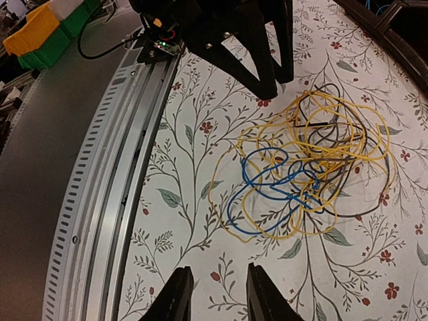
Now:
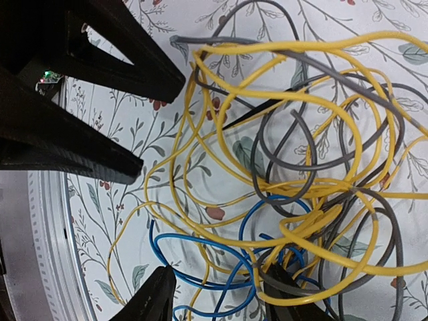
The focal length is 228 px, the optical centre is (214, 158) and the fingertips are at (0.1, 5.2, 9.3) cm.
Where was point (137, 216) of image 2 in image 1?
[227, 152]
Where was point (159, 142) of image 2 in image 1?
[257, 121]
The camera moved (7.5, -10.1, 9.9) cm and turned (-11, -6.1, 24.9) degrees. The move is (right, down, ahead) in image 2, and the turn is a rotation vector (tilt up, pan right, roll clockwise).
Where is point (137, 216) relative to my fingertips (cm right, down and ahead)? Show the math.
Same point in image 1: (227, 152)
Lens distortion: small
Corrected for the turn = (227, 152) rotated by (11, 6.1, -24.9) degrees = (238, 98)
Parallax in y = 98 − 216 = -118 px
Pixels from centre = 98 − 158 = -60 px
Depth = (focal length × move down − pixels from centre × move ahead) ÷ parallax = (228 × (-10.1) − (-60) × 9.9) ÷ (-118) = (-2302.8 − (-594)) ÷ (-118) = -1708.8 ÷ (-118) = 14.5 cm
Right of the camera ≈ -5.2 cm
Down from the camera ≈ 3.9 cm
From the fingertips = (right, down, depth) − fingertips = (-5.2, 3.9, 14.5) − (0.1, 5.2, 9.3) = (-5.3, -1.3, 5.2) cm
Between the fingers? no
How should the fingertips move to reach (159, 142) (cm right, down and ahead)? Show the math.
Same point in image 1: (257, 121)
Lens distortion: small
Corrected for the turn = (257, 121) rotated by (11, 6.1, -24.9) degrees = (254, 52)
Parallax in x = 254 − 159 = 95 px
Pixels from centre = 254 − 214 = 40 px
Depth = (focal length × move right − pixels from centre × move ahead) ÷ parallax = (228 × 7.5 − 40 × 9.9) ÷ 95 = (1710 − 396) ÷ 95 = 1314 ÷ 95 = 13.8 cm
Right of the camera = (x − centre x) × depth ÷ focal length = (159 − 214) × 13.8 ÷ 228 = -3.3 cm
Down from the camera = (y − centre y) × depth ÷ focal length = (142 − 158) × 13.8 ÷ 228 = -1.0 cm
From the fingertips = (right, down, depth) − fingertips = (-3.3, -1.0, 13.8) − (0.1, 5.2, 9.3) = (-3.4, -6.2, 4.5) cm
Between the fingers? no
